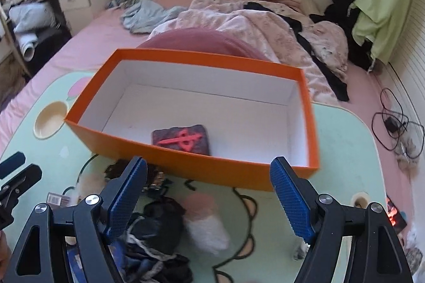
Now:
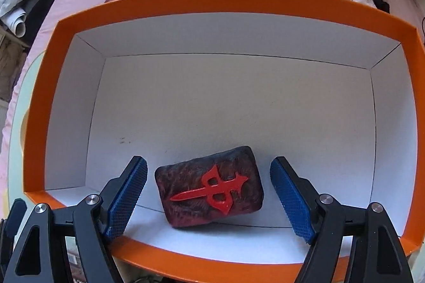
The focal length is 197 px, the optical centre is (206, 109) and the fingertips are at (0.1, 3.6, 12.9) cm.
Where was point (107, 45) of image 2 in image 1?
[136, 75]
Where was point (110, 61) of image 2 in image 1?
[132, 86]
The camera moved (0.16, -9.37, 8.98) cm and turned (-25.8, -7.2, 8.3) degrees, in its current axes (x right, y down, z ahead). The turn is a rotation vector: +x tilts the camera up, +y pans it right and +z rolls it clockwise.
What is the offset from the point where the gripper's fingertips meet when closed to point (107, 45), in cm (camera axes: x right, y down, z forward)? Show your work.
Match in image 1: (136, 75)
Lens distortion: too large to triangulate
Depth by eye ~ 13.7 cm
Right of the camera ~ -7.9 cm
Down from the camera ~ -5.0 cm
Offset = (right, down, depth) - fingertips = (-7.9, -5.0, 13.7) - (0.1, 3.6, 12.9) = (-8.0, -8.6, 0.8) cm
Between the fingers? no
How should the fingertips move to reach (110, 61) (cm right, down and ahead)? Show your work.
Match in image 1: (132, 86)
Lens distortion: too large to triangulate
Depth by eye ~ 15.6 cm
Right of the camera ~ -8.6 cm
Down from the camera ~ -4.2 cm
Offset = (right, down, depth) - fingertips = (-8.6, -4.2, 15.6) - (0.1, 3.6, 12.9) = (-8.7, -7.8, 2.7) cm
Between the fingers? no
